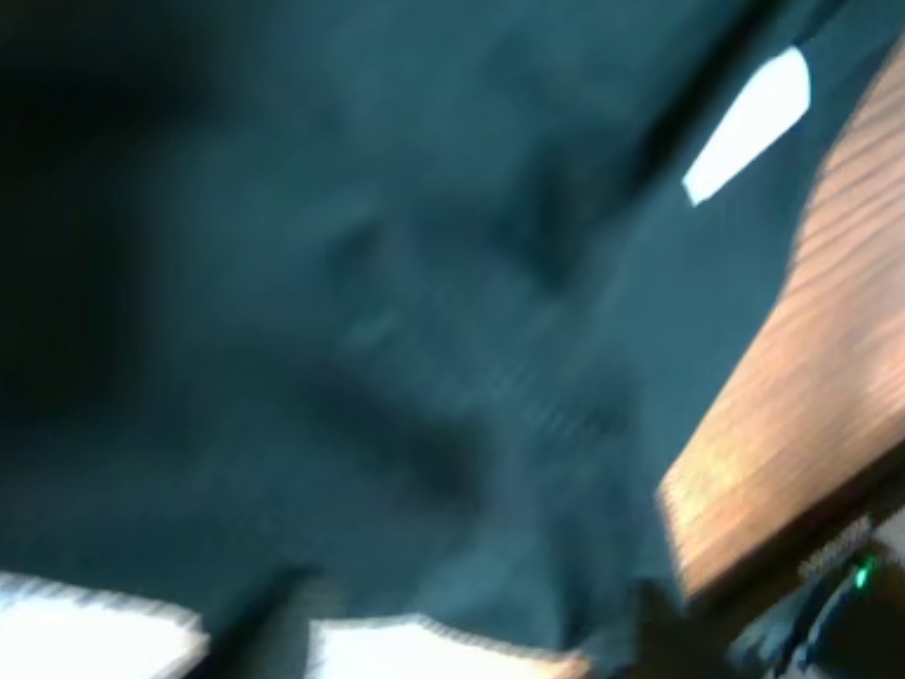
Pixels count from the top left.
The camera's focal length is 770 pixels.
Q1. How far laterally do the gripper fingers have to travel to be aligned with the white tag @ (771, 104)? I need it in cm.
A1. 8.7 right

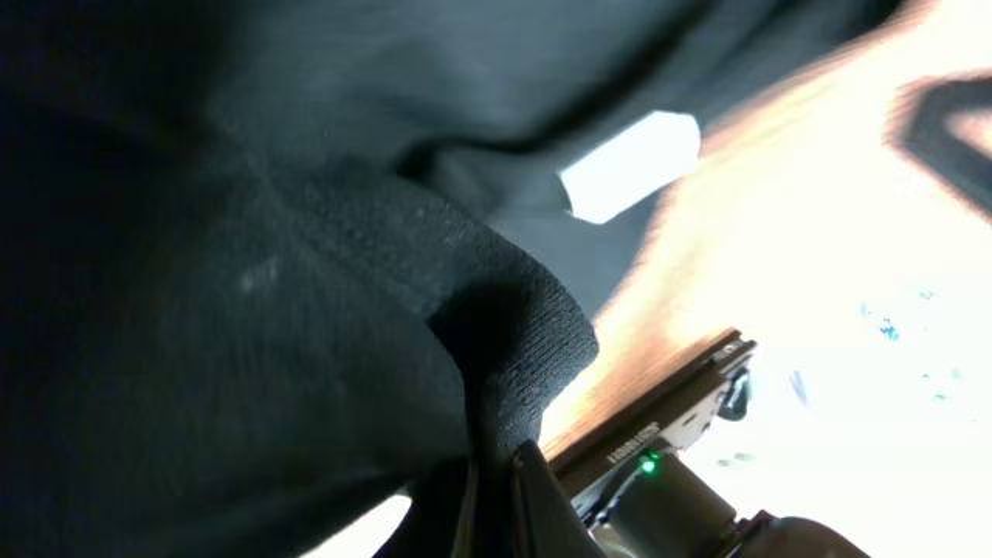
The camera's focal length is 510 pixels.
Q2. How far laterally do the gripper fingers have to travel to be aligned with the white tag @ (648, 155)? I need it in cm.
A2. 6.5 right

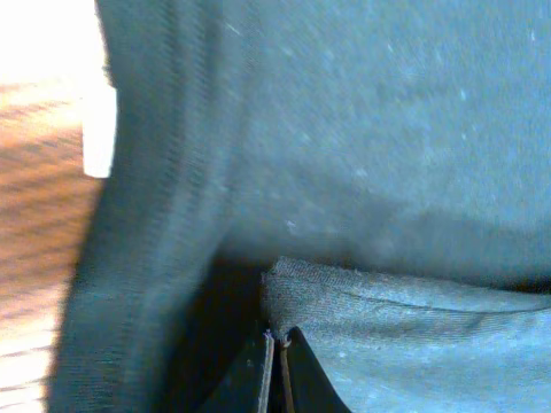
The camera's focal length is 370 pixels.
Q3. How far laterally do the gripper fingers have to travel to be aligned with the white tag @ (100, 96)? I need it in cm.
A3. 5.0 left

